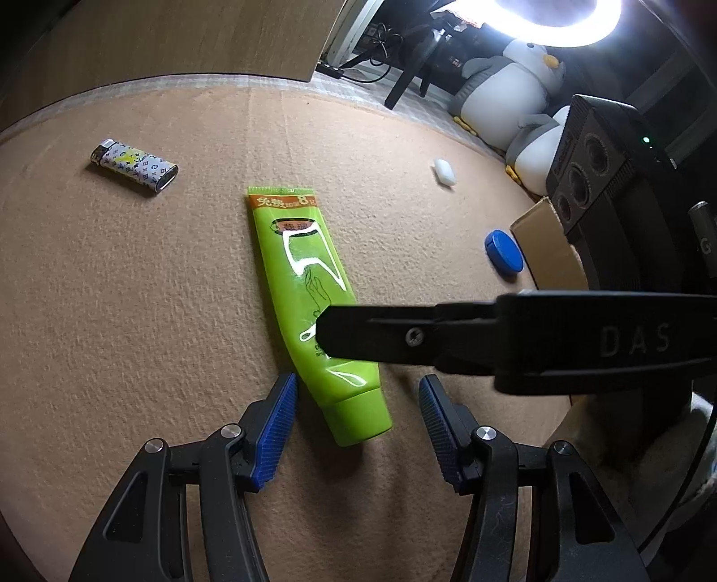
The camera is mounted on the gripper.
Compared to the round blue lid seen at [503, 256], how much farther from the lens is the spot at pixel [440, 85] in centimeters? Use a full sentence. Compared with the round blue lid seen at [503, 256], the spot at pixel [440, 85] is farther from the lens by 19.3 cm.
Of the two, the tan felt-covered desk seen at [134, 313] and the spot seen at [549, 250], which one is farther back? Use a full sentence. Seen from the camera, of the tan felt-covered desk seen at [134, 313] and the spot seen at [549, 250] the further one is the spot seen at [549, 250].
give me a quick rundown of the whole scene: A tan textured surface holds a green squeeze tube, a patterned lighter, a small white object and a round blue lid, with black gripper parts in the foreground. At the back right are penguin plushies, a lit ring light, a black tripod-like stand and a dark device with round lenses or openings and a green indicator light. A wooden panel stands at the back left.
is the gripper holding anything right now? No, the jaws are open on either side of the green tube's cap end and don't appear to be gripping it.
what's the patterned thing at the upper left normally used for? Lighting a flame
